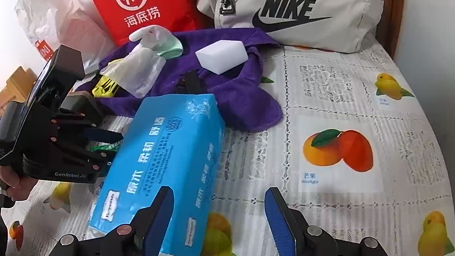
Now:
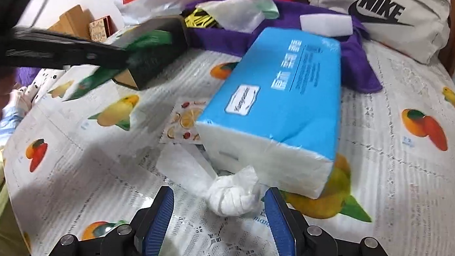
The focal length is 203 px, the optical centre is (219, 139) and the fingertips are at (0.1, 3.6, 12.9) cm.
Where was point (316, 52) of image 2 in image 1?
[174, 129]
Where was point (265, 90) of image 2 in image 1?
[123, 195]
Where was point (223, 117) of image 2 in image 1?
[101, 223]
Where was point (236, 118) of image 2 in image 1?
[108, 224]
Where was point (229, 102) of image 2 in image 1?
[103, 210]
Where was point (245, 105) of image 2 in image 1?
[111, 212]
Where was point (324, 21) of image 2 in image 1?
[213, 57]
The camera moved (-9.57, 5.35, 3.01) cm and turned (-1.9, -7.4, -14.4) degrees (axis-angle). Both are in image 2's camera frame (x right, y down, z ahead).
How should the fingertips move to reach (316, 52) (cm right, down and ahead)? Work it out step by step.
Same point in image 1: (174, 129)
Lens distortion: too large to triangulate
Depth ≈ 14.8 cm
Right of the camera ≈ 8.3 cm
Down from the camera ≈ -7.5 cm
Offset = (right, down, depth) − fingertips = (8.3, -7.5, 14.8) − (0.1, 3.6, 12.9) = (8.2, -11.1, 1.9) cm
Between the fingers? no
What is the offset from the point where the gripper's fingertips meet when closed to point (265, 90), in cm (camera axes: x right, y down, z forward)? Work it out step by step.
Same point in image 1: (123, 195)
Lens distortion: too large to triangulate
Depth ≈ 12.6 cm
Right of the camera ≈ 3.0 cm
Down from the camera ≈ -3.1 cm
Offset = (right, down, depth) − fingertips = (3.0, -3.1, 12.6) − (0.1, 3.6, 12.9) = (2.9, -6.7, -0.3) cm
Between the fingers? no
